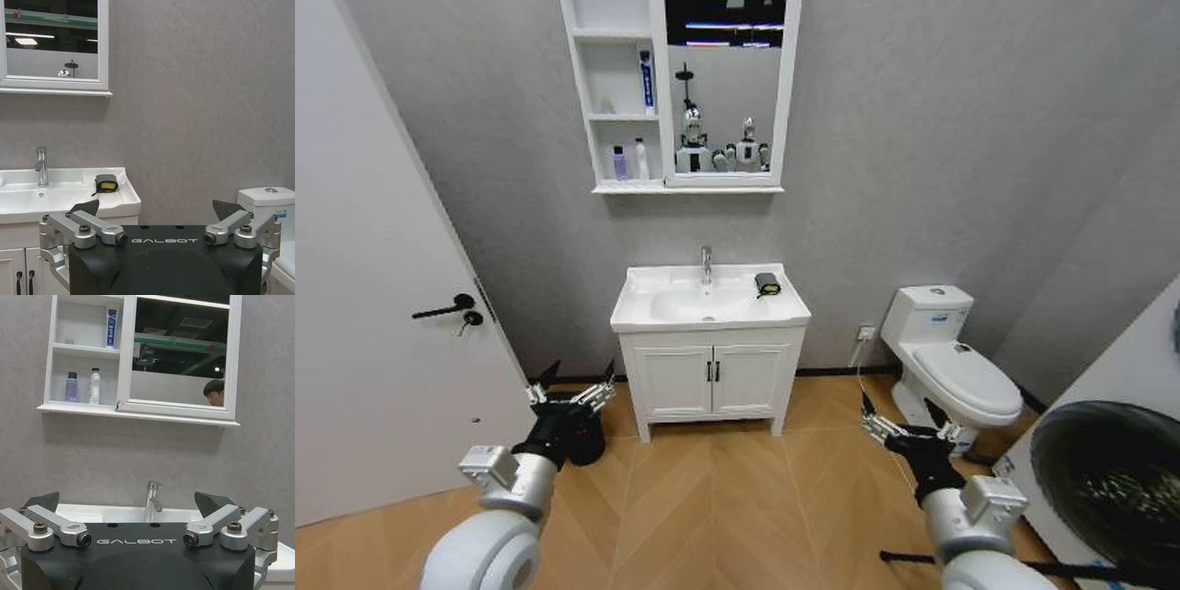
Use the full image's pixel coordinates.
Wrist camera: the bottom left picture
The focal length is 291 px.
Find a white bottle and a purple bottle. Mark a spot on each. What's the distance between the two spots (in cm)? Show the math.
White bottle: at (93, 385), depth ≈ 114.2 cm
Purple bottle: at (70, 386), depth ≈ 112.0 cm
Offset in the image plane ≈ 9.0 cm
Depth offset = 114.2 − 112.0 = 2.2 cm
Total distance = √(offset in the image plane² + depth offset²) = √(9.0² + 2.2²) = 9.3 cm
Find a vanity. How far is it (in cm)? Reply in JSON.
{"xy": [123, 514], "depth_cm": 119.0}
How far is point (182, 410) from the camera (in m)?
1.134
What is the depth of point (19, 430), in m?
1.183
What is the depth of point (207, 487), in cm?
126.2
